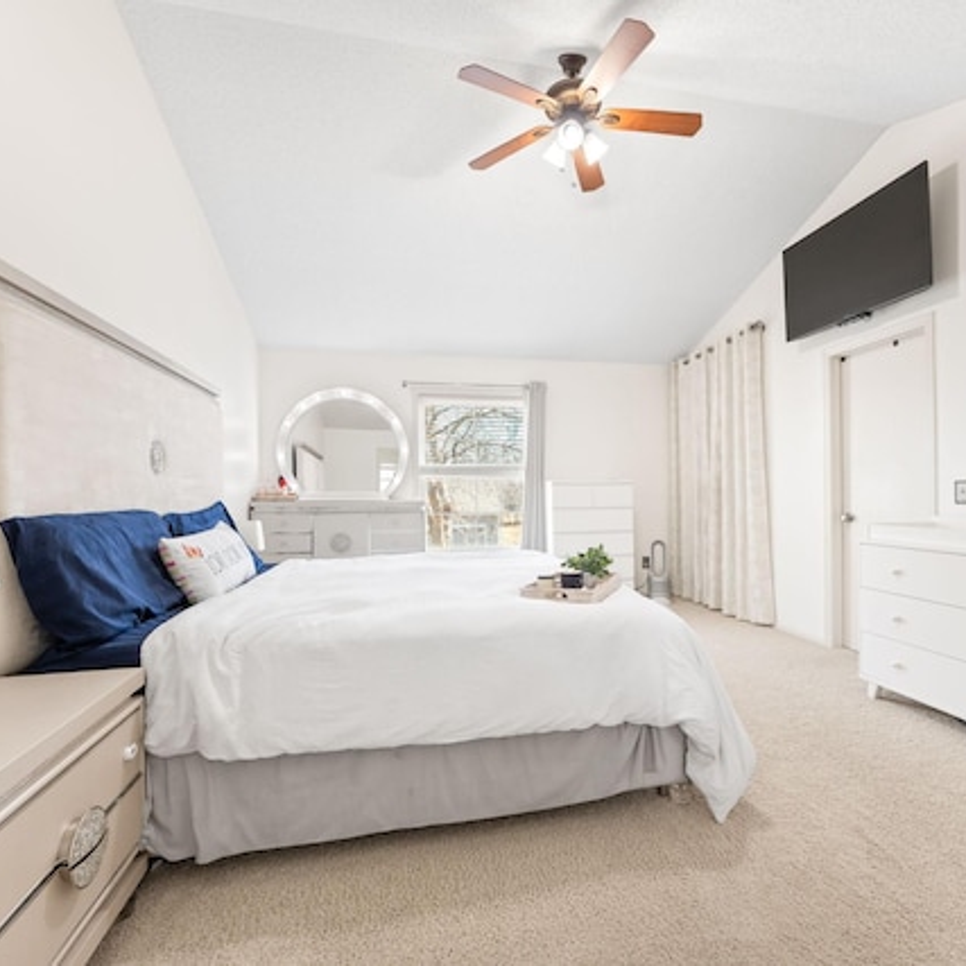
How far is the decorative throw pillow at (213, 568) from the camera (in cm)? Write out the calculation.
Opposite edges: (168, 575), (248, 546)
Actual size ≈ 30.7 cm
Size in pixels = sqrt((248 - 168)^2 + (575 - 546)^2) = 85 px
Focal length ≈ 580 px
Distance = focal length * actual size / size in pixels = 580 * 30.7 / 85 = 209.5 cm
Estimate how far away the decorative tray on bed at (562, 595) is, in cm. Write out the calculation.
Opposite edges: (520, 590), (618, 588)
Actual size ≈ 34.6 cm
Size in pixels = sqrt((618 - 520)^2 + (590 - 588)^2) = 98 px
Distance = focal length * actual size / size in pixels = 580 * 34.6 / 98 = 204.8 cm
